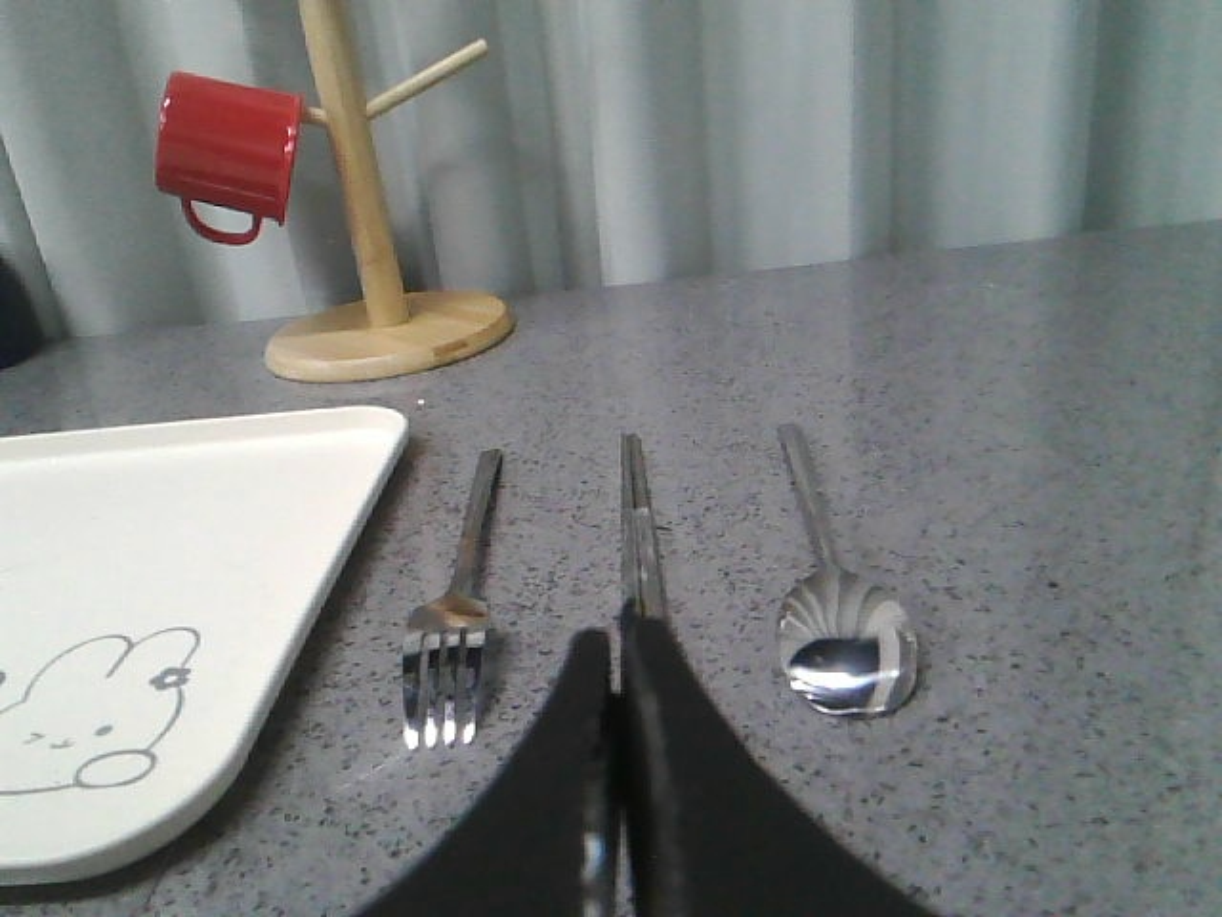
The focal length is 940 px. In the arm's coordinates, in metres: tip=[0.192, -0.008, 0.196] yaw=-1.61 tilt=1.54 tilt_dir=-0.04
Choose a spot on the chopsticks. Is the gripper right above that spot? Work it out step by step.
Chopsticks: at (638, 514)
Going straight down, the gripper lands: below the image
Gap right in the image ≈ -0.002 m
Gap up in the image ≈ 0.215 m
Image right, in the arm's axes = (cos(yaw), sin(yaw)) = (cos(-1.61), sin(-1.61)) = (-0.039, -0.999)
Image up, in the arm's axes = (-sin(yaw), cos(yaw)) = (0.999, -0.039)
Move = gap right × image right + gap up × image up = -0.002 × (-0.039, -0.999) + 0.215 × (0.999, -0.039) = (0.215, -0.006) m
Goal = tip + move = (0.192, -0.008) + (0.215, -0.006) = (0.407, -0.014) m
Distance to move = √(0.215² + (-0.006)²) = 0.215 m
Lined up (within 0.02 m)? 0.215 ≥ 0.02, so no
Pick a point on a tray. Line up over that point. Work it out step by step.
Tray: at (172, 575)
Going straight down, the gripper lands: below the image
Gap right in the image ≈ -0.170 m
Gap up in the image ≈ 0.198 m
Image right, in the arm's axes = (cos(yaw), sin(yaw)) = (cos(-1.61), sin(-1.61)) = (-0.039, -0.999)
Image up, in the arm's axes = (-sin(yaw), cos(yaw)) = (0.999, -0.039)
Move = gap right × image right + gap up × image up = -0.170 × (-0.039, -0.999) + 0.198 × (0.999, -0.039) = (0.204, 0.162) m
Goal = tip + move = (0.192, -0.008) + (0.204, 0.162) = (0.396, 0.154) m
Distance to move = √(0.204² + 0.162²) = 0.260 m
Lined up before the move (within 0.02 m)? 0.260 ≥ 0.02, so no
